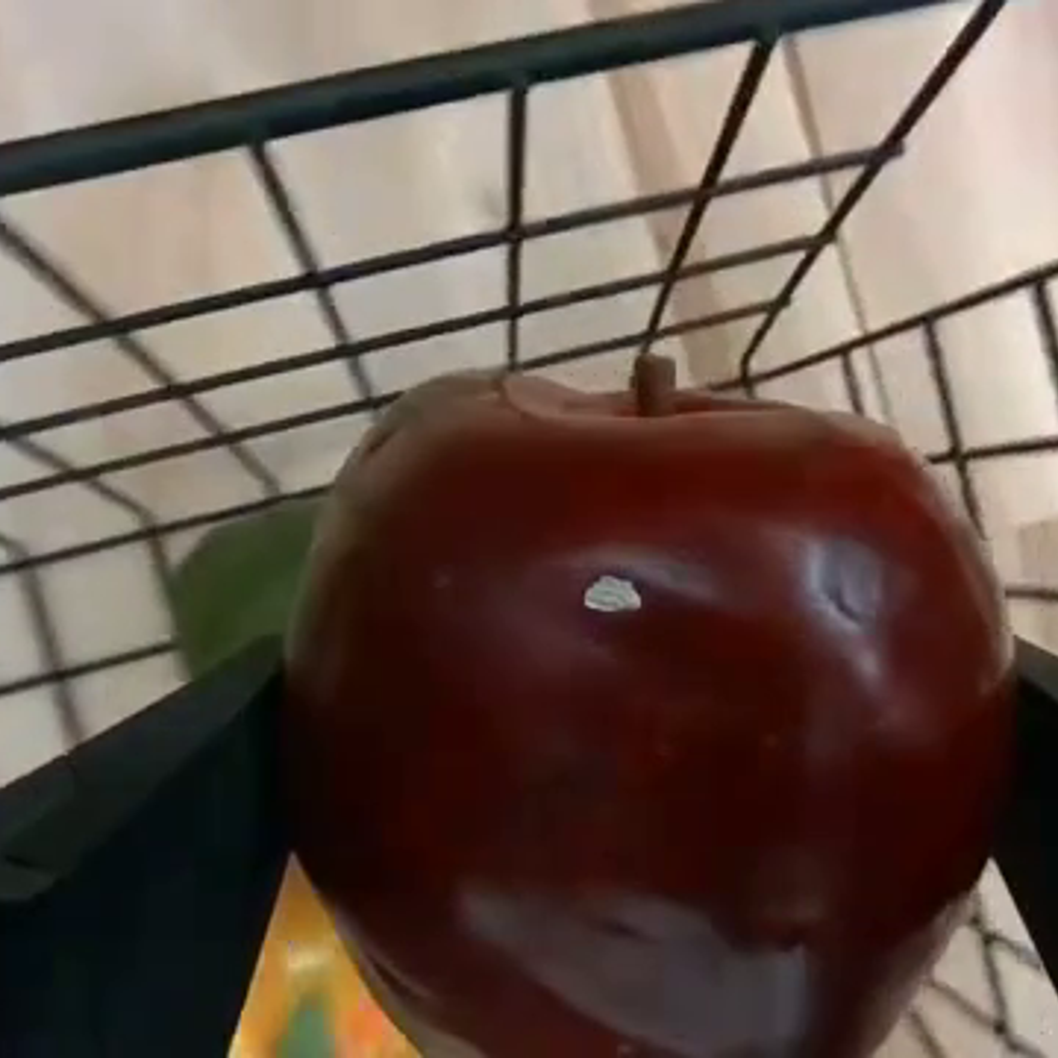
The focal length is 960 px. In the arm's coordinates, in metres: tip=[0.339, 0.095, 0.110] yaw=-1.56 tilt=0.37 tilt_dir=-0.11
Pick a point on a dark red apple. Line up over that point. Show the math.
Dark red apple: at (642, 692)
Spot straight below the gripper: (657, 683)
Gap right in the picture ~ -0.005 m
Gap up in the picture ~ 0.005 m
Picture right, in the arm's axes = (cos(yaw), sin(yaw)) = (cos(-1.56), sin(-1.56)) = (0.011, -1.000)
Picture up, in the arm's axes = (-sin(yaw), cos(yaw)) = (1.000, 0.011)
Move = gap right * picture right + gap up * picture up = -0.005 * (0.011, -1.000) + 0.005 * (1.000, 0.011) = (0.005, 0.005) m
New position = tip + move = (0.339, 0.095) + (0.005, 0.005) = (0.344, 0.100) m
Distance to move = sqrt(0.005**2 + 0.005**2) = 0.007 m
Lined up before moving (within 0.02 m)? 0.007 < 0.02, so yes
